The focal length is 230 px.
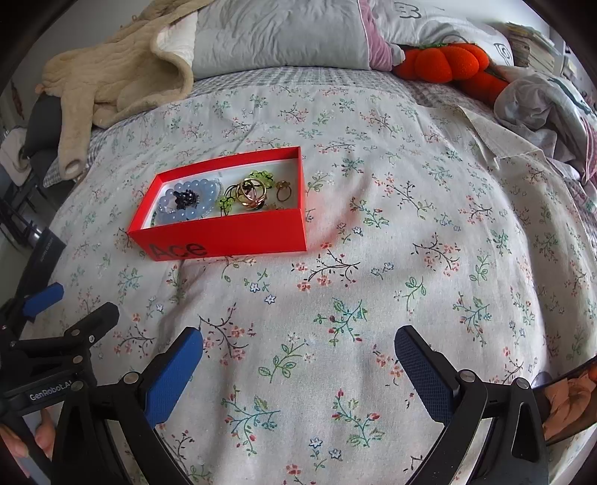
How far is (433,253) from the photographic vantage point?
0.201 m

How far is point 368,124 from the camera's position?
346mm

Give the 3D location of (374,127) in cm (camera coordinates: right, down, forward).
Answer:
(13.3, -24.1, 34.3)

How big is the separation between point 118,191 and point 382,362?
47.4cm

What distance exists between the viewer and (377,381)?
0.154m

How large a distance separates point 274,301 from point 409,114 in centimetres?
42.0

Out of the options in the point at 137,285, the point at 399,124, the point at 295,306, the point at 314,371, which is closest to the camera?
the point at 314,371

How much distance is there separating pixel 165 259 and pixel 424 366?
0.844 ft

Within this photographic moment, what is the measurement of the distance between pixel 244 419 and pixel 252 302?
0.101m

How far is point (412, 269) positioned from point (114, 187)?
1.637ft

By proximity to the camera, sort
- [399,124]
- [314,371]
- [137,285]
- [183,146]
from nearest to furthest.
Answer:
1. [314,371]
2. [137,285]
3. [399,124]
4. [183,146]

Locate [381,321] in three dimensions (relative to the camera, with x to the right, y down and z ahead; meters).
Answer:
(0.068, 0.048, 0.179)

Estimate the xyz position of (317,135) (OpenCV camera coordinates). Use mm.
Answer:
(29, -209, 337)

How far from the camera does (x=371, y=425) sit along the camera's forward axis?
0.134m

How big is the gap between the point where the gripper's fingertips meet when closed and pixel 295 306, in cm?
6.3

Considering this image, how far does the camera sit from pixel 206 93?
0.403 m

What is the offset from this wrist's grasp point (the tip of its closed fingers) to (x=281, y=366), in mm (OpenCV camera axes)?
(-15, 43, 35)

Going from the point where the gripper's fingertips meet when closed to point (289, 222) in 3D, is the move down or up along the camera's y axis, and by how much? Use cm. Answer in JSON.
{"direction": "up", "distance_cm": 6.9}

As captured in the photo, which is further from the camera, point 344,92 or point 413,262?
point 344,92

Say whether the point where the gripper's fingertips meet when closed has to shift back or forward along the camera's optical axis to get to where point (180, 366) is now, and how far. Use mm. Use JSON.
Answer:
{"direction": "back", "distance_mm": 49}

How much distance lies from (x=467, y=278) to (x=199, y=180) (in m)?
0.307

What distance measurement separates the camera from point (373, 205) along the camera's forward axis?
0.780 ft

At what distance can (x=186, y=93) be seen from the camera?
15.75 inches

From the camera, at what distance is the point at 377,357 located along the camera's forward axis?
16.6 cm

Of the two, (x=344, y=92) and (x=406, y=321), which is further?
(x=344, y=92)

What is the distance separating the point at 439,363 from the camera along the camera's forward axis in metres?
0.071

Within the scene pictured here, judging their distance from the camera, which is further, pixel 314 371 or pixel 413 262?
pixel 413 262
